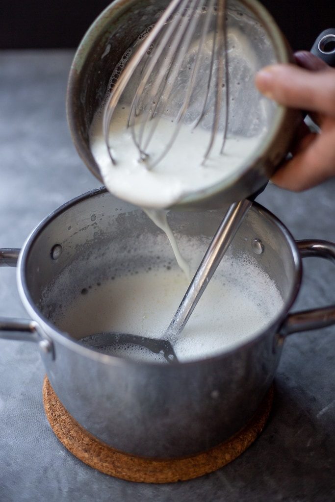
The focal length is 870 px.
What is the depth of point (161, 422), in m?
0.57
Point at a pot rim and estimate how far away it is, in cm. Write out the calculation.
Position in the image: (119, 361)
Endpoints: (18, 290), (294, 298)
Size in pixels = √((294 - 18)² + (298 - 290)²) = 276 px
Actual size ≈ 18.1 cm
Depth = focal length × actual size / size in pixels = 870 × 18.1 / 276 = 57.1 cm
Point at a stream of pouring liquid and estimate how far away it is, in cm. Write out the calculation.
Position in the image: (168, 231)
Endpoints: (153, 209), (191, 279)
Size in pixels = √((191 - 153)² + (279 - 209)²) = 80 px
Actual size ≈ 6.1 cm
Depth = focal length × actual size / size in pixels = 870 × 6.1 / 80 = 66.3 cm
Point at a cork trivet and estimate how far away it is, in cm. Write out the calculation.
Position in the image: (141, 464)
Endpoints: (57, 436), (242, 452)
Size in pixels = √((242 - 57)² + (452 - 436)²) = 186 px
Actual size ≈ 13.5 cm
Depth = focal length × actual size / size in pixels = 870 × 13.5 / 186 = 63.1 cm
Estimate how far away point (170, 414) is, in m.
0.57
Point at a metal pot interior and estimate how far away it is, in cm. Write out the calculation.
Position in the image: (131, 249)
Endpoints: (21, 263), (290, 237)
Size in pixels = √((290 - 21)² + (263 - 237)²) = 270 px
Actual size ≈ 22.1 cm
Depth = focal length × actual size / size in pixels = 870 × 22.1 / 270 = 71.2 cm
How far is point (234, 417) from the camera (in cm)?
59.7
